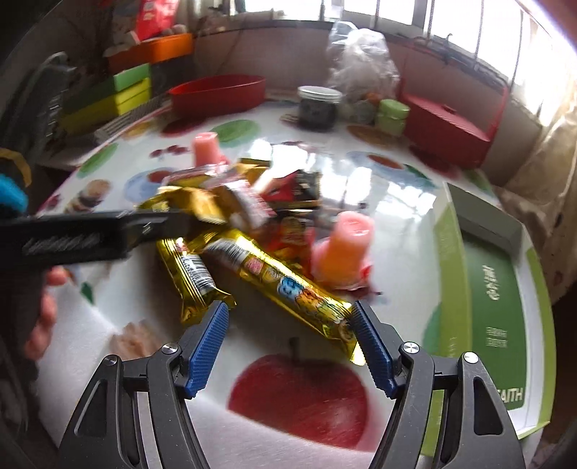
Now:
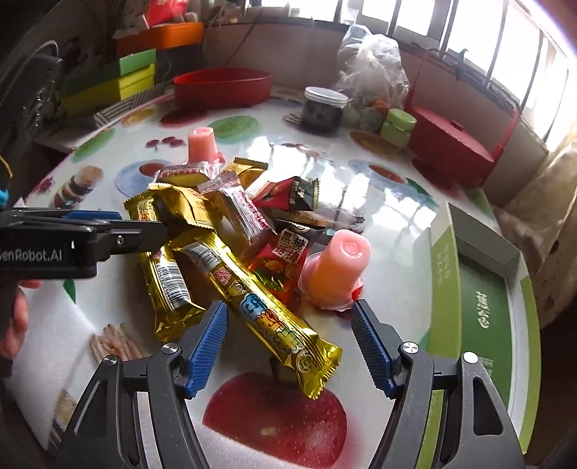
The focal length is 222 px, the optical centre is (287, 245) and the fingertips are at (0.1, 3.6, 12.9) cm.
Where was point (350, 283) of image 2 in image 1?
[358, 262]
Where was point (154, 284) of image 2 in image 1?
[180, 275]
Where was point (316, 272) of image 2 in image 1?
[326, 255]
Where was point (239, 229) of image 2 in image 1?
[249, 220]
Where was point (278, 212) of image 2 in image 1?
[284, 203]
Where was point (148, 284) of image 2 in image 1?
[173, 276]
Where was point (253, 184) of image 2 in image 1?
[259, 181]
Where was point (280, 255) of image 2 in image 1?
[291, 242]
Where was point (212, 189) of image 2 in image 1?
[220, 184]
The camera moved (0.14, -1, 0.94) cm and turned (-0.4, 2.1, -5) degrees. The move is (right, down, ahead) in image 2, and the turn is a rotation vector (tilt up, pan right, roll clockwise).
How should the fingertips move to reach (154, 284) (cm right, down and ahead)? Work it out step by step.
Match in image 1: (180, 275)
Lens distortion: too large to triangulate
Depth by eye ≈ 11.4 cm
Right of the camera ≈ -7.9 cm
Down from the camera ≈ 2.4 cm
Offset = (right, down, depth) − fingertips = (-7.9, 2.4, 11.4) − (0.1, 3.6, 12.9) = (-8.0, -1.2, -1.5) cm
Between the fingers? no
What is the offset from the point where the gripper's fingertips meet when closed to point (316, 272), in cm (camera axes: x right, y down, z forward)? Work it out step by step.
Match in image 1: (326, 255)
Lens distortion: small
Corrected for the turn = (326, 255) rotated by (0.4, -2.1, 5) degrees = (317, 256)
Parallax in y = 256 − 272 = -16 px
Pixels from centre = 256 − 245 = 11 px
Depth = (focal length × move down − pixels from centre × move ahead) ÷ parallax = (222 × (-1) − 11 × 0.94) ÷ (-16) = (-222 − 10.34) ÷ (-16) = -232.34 ÷ (-16) = 14.5 cm
Right of the camera = (x − centre x) × depth ÷ focal length = (316 − 287) × 14.5 ÷ 222 = 1.9 cm
Down from the camera = (y − centre y) × depth ÷ focal length = (272 − 245) × 14.5 ÷ 222 = 1.8 cm
Offset = (right, down, depth) − fingertips = (1.9, 1.8, 14.5) − (0.1, 3.6, 12.9) = (1.8, -1.8, 1.6) cm
Between the fingers? no
